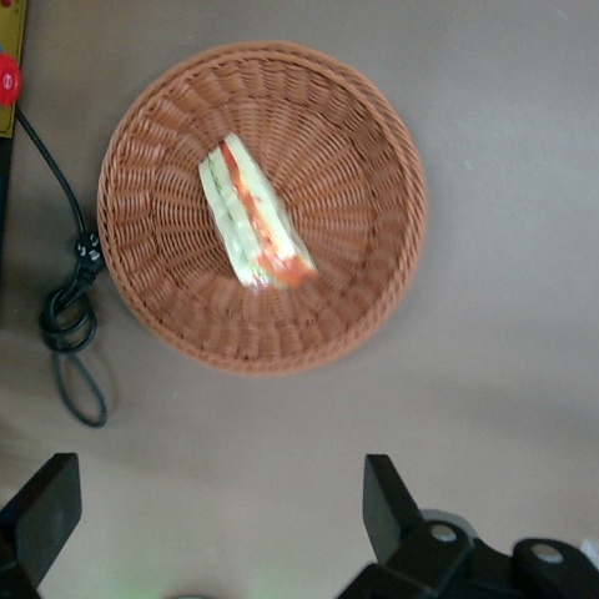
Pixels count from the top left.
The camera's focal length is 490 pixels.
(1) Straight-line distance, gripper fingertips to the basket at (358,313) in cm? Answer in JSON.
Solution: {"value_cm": 31.6}
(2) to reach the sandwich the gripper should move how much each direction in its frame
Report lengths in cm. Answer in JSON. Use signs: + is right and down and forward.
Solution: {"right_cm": 0.9, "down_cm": -8.5, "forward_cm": 23.6}
